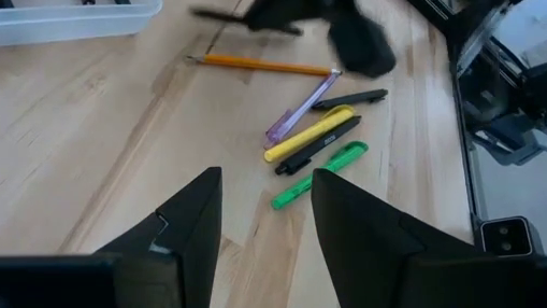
Input: Left or right: where is the purple pen at <301, 108> relative to the jaws?
Output: For the purple pen at <301, 108>, it's right.
Input: Left or right: where is the yellow marker at <311, 135> relative to the jaws?
Output: For the yellow marker at <311, 135>, it's right.
Input: In gripper-forward terms, how far away is the purple pen at <301, 108> from the tips? Answer in cm.
Output: 21.0 cm along the approach axis.
Input: In this image, is the orange pencil at <265, 65> less than 40 cm from the tips of the fingers?
Output: yes
Input: How much more must the gripper move forward for its fingers to be level with the yellow marker at <311, 135>? Answer in cm.
Output: 18.8 cm along the approach axis.
